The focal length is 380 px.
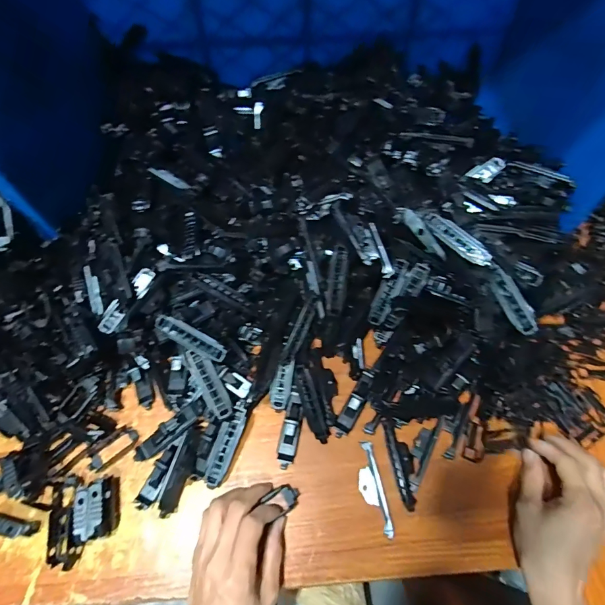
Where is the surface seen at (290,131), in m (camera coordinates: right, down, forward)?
(-0.015, -0.216, 0.477)

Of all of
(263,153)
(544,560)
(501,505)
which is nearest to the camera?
(544,560)

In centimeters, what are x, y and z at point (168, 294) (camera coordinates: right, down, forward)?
(-14.1, -0.9, 39.6)

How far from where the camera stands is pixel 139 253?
1.249ft

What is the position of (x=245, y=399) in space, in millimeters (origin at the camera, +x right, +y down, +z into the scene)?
(-57, 97, 376)

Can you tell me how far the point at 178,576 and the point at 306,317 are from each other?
262 mm

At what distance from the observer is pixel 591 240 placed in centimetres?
47.9

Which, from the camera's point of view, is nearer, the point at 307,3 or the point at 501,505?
the point at 501,505

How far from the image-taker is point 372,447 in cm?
37.0

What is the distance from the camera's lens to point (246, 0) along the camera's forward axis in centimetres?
48.3

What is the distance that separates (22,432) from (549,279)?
1.897 feet

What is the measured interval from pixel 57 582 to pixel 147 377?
0.186 metres

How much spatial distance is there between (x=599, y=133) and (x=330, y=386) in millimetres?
375

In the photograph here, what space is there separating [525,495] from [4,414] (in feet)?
1.603

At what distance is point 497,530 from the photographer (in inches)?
13.42

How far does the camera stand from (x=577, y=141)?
1.347ft

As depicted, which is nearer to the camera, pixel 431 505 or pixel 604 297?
pixel 431 505

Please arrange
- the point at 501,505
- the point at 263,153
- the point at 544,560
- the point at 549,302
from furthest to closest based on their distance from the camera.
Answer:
1. the point at 263,153
2. the point at 549,302
3. the point at 501,505
4. the point at 544,560

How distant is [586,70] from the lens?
1.310 feet

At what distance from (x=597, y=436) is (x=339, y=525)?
0.270 m

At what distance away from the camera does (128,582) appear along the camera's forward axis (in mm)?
329

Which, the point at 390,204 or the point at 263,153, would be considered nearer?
the point at 390,204

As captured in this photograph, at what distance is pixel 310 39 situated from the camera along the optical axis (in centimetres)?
52.2
